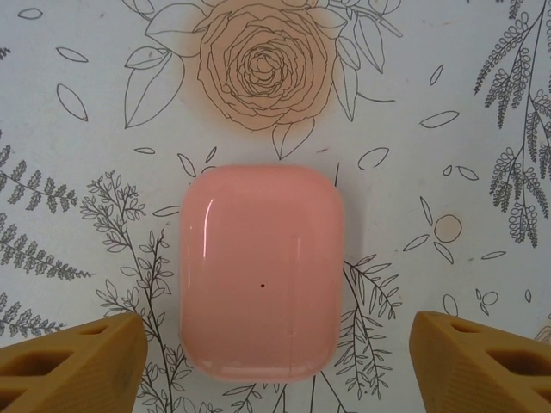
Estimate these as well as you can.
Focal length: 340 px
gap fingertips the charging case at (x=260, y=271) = 2 centimetres.
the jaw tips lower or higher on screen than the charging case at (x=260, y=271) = Lower.
